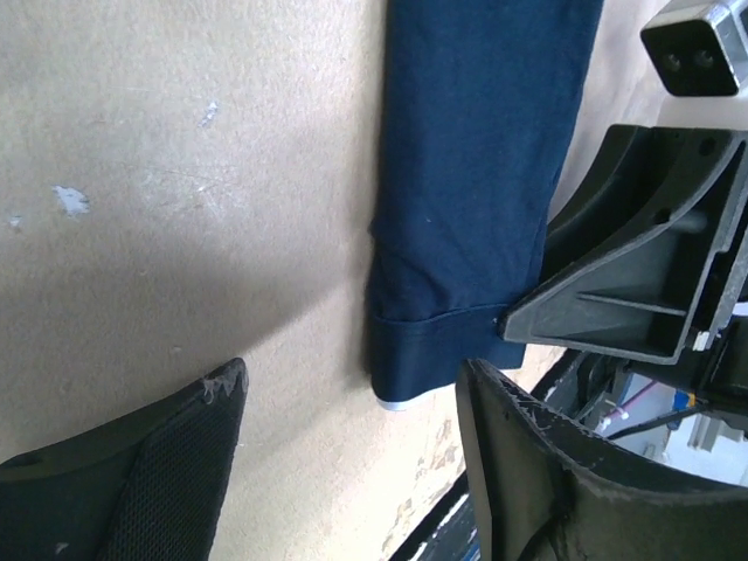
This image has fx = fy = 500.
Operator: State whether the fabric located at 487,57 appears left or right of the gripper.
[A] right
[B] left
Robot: [A]
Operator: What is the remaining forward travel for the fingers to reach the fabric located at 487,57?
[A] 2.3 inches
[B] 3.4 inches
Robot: [B]
